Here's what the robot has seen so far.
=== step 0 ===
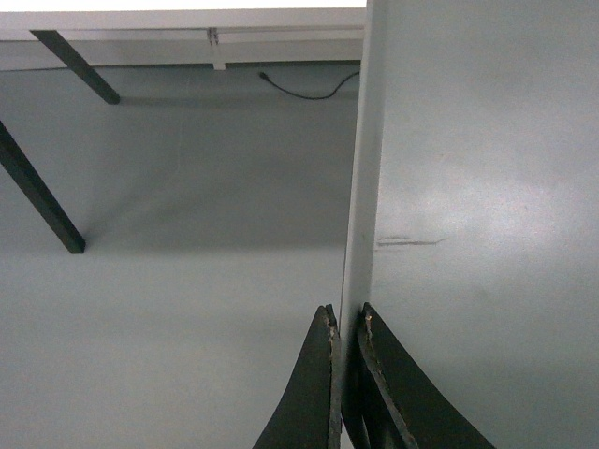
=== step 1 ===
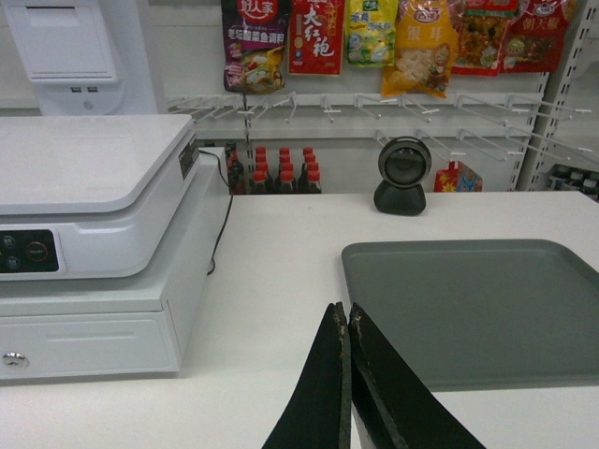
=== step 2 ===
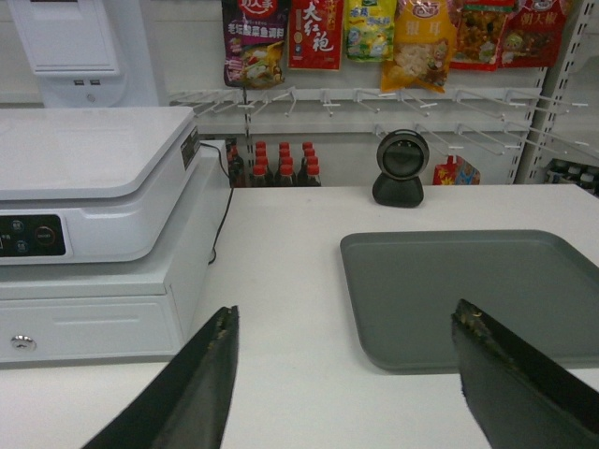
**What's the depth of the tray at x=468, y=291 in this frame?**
About 0.486 m

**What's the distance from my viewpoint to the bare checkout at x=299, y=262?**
About 0.546 m

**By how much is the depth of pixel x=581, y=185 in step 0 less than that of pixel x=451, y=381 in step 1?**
0.265 m

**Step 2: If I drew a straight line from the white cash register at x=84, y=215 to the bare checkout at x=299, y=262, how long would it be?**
About 0.299 m

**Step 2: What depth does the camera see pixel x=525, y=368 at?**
About 0.074 m

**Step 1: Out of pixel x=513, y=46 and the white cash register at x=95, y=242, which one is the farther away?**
Pixel x=513, y=46

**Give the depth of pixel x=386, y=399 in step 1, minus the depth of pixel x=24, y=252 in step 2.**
-0.242 m

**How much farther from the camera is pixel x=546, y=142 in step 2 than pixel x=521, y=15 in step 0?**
1.074 m

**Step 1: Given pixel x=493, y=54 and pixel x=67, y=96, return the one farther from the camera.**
Pixel x=493, y=54

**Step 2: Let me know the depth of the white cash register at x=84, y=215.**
About 0.308 m

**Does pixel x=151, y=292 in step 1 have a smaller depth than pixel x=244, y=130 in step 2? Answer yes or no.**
Yes

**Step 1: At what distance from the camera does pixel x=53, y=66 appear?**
About 0.528 m

